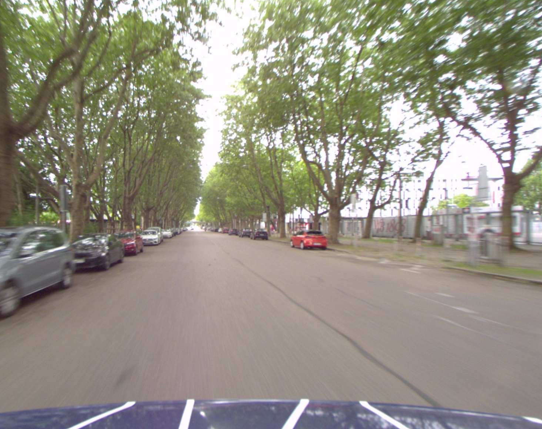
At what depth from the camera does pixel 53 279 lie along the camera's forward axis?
696 cm

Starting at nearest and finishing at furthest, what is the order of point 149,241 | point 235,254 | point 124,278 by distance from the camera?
point 124,278, point 235,254, point 149,241

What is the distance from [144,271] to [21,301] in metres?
6.55

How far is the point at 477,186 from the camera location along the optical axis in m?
14.6

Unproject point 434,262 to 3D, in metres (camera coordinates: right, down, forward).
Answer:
(7.17, 2.29, 17.84)

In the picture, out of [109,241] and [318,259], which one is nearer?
[109,241]

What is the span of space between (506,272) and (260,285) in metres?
9.77

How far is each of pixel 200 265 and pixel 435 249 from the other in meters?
18.3

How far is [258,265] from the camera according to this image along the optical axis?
14504 mm

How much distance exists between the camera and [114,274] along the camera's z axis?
11.3 metres

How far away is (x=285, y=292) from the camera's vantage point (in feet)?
28.5

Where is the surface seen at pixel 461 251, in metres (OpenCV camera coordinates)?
(11.38, 2.39, 24.65)

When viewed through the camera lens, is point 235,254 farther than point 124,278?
Yes

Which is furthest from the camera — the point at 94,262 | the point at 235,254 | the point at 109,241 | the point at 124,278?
the point at 235,254

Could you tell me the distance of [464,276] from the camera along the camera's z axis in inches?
536

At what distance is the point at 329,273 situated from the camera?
42.0ft

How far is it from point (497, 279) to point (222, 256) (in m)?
11.1

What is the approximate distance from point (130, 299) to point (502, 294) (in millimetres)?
9533

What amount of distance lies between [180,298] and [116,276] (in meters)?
4.66

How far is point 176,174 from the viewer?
65030 mm

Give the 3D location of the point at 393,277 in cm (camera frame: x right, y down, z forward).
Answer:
(385, 213, 1256)

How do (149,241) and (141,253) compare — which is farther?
(149,241)

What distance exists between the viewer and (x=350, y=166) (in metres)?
50.3
